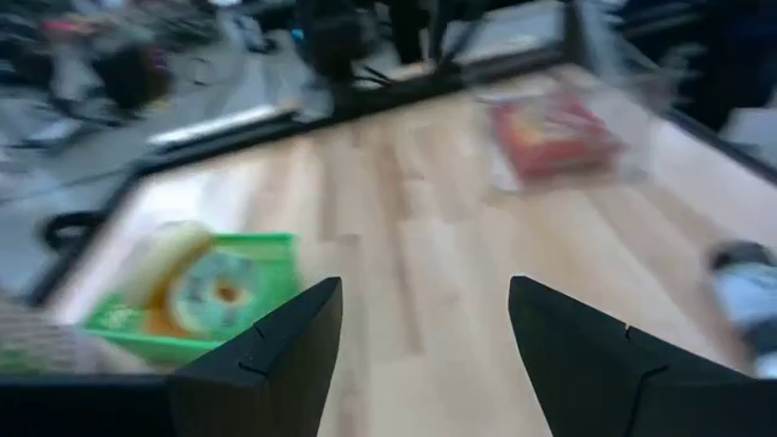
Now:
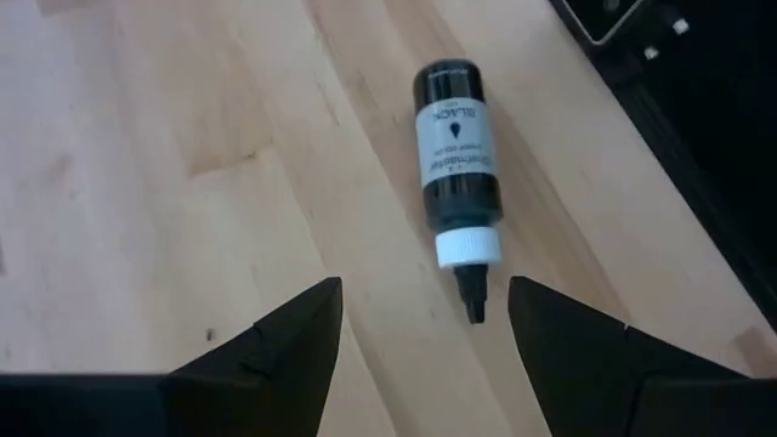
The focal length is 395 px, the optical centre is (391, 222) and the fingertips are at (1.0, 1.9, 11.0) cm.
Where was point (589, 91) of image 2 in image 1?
out of view
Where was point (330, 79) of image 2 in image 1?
[632, 262]
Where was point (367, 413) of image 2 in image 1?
out of view
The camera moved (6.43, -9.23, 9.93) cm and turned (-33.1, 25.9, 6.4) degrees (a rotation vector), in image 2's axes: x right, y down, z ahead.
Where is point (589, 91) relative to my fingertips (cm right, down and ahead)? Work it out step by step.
Same point in image 1: out of view, so can't triangulate
Estimated depth: about 22.5 cm
Right of the camera = (x - centre x) * depth / focal length = (589 - 391) * 22.5 / 395 = 11.3 cm
Down from the camera = (y - centre y) * depth / focal length = (91 - 222) * 22.5 / 395 = -7.5 cm
From the fingertips = (right, down, depth) - fingertips = (11.3, -7.5, 22.5) - (1.0, 1.9, 11.0) = (10.3, -9.4, 11.5) cm
Between the fingers? no
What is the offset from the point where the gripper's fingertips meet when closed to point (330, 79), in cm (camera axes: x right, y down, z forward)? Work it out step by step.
Same point in image 1: (632, 262)
Lens distortion: small
Without the rotation = (632, 262) rotated by (33.1, -25.9, -6.4) degrees = (430, 9)
Parallax in x = 430 - 330 = 100 px
Pixels from centre = 430 - 391 = 39 px
Depth = (focal length * move right - pixels from centre * move ahead) / parallax = (395 * 6.43 - 39 * 9.93) / 100 = (2539.85 - 387.27) / 100 = 2152.58 / 100 = 21.5 cm
Right of the camera = (x - centre x) * depth / focal length = (330 - 391) * 21.5 / 395 = -3.3 cm
Down from the camera = (y - centre y) * depth / focal length = (79 - 222) * 21.5 / 395 = -7.8 cm
From the fingertips = (right, down, depth) - fingertips = (-3.3, -7.8, 21.5) - (1.0, 1.9, 11.0) = (-4.3, -9.7, 10.5) cm
Between the fingers? no
